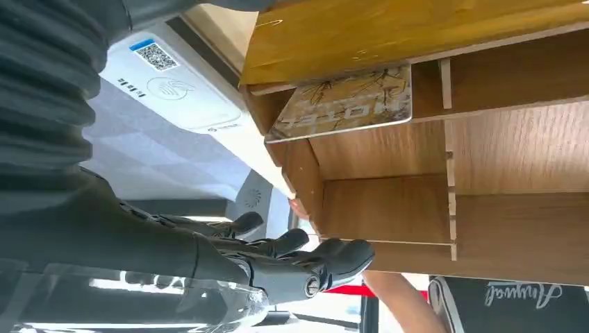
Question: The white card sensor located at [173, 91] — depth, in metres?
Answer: 0.231 m

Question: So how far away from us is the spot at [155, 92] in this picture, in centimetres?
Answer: 23.5 cm

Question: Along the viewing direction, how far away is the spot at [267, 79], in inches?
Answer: 6.1 in

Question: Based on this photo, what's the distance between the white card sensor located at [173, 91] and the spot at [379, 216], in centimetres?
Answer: 18.4 cm

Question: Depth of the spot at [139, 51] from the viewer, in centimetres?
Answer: 19.4 cm

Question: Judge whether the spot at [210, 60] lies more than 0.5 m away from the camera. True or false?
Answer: false

